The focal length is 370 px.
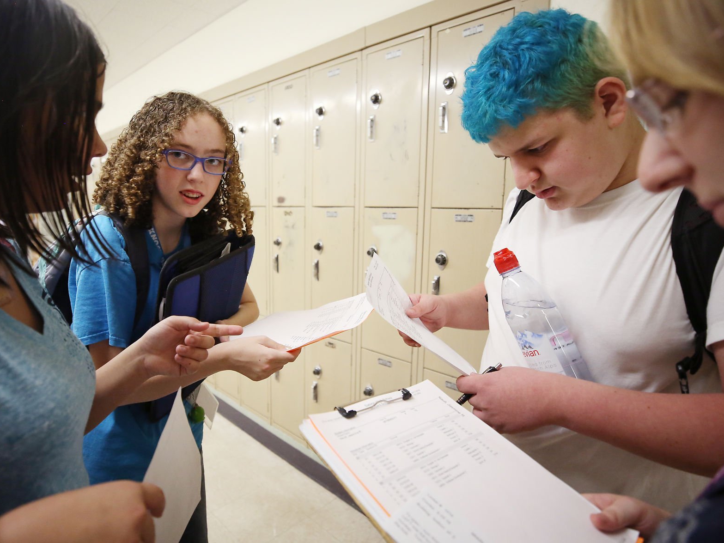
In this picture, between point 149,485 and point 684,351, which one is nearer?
point 149,485

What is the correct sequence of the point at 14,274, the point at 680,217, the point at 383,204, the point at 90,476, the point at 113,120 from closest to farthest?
the point at 14,274, the point at 680,217, the point at 90,476, the point at 383,204, the point at 113,120

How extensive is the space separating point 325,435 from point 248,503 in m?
1.86

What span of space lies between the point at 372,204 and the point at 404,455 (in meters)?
1.65

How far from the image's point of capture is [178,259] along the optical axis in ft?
3.34

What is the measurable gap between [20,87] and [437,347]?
79cm

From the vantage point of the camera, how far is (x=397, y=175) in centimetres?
201

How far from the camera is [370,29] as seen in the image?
1993 mm

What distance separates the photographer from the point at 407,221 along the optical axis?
6.57 ft

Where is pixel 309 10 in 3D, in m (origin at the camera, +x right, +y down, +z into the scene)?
(-0.35, -1.72, 2.46)

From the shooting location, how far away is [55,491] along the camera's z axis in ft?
1.62

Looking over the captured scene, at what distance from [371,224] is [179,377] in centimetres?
141

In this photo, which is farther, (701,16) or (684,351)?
(684,351)

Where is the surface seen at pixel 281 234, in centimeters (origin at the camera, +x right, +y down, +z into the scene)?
(-58, -27, 268)

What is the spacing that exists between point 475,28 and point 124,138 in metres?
1.49

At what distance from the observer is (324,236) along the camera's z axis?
239cm

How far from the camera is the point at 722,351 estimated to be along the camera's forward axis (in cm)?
61

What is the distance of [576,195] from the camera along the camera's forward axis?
0.84 metres

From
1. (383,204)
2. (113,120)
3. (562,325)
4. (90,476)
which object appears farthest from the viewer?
(113,120)

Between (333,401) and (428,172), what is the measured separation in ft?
5.05

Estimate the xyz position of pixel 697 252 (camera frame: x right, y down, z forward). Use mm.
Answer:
(584, -33, 642)

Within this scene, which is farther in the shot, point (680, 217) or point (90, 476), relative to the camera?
point (90, 476)

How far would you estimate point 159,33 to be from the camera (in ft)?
11.3
